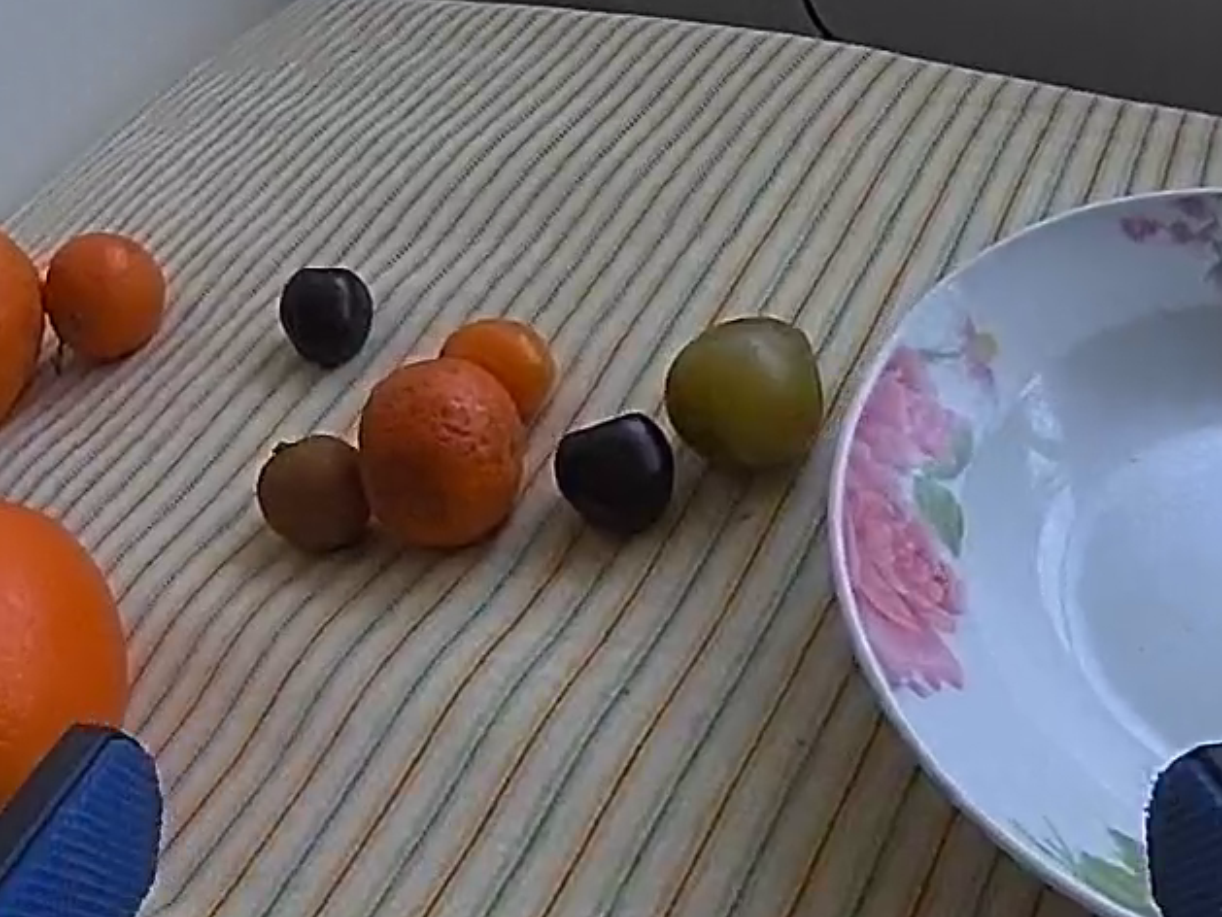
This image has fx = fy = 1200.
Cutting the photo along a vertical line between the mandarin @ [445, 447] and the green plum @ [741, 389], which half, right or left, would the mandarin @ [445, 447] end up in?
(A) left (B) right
(A)

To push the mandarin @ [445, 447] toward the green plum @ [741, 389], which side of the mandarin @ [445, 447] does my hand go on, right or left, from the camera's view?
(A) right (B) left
(B)

